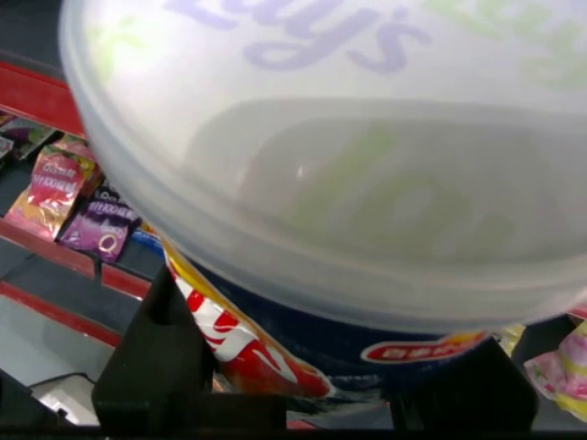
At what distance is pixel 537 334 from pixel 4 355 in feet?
3.847

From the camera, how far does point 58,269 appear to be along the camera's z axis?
3.354 ft

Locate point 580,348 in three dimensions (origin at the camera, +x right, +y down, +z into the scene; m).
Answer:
(0.361, 0.164, 0.546)

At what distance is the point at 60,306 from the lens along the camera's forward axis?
0.987 m

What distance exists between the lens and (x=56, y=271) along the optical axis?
102.1cm

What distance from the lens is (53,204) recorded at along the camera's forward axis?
672 mm

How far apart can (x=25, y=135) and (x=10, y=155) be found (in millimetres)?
61

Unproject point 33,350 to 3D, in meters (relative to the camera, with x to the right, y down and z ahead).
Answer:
(-0.673, 0.338, 0.984)

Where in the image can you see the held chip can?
(358,183)

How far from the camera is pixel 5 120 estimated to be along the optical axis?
0.780 m

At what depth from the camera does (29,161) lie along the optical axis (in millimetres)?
736

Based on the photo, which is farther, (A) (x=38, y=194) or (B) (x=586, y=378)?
(A) (x=38, y=194)

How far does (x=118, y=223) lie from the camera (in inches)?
26.32

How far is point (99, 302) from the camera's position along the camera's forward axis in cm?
100.0

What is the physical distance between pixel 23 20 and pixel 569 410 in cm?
82.8

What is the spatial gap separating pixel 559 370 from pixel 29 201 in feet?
2.865
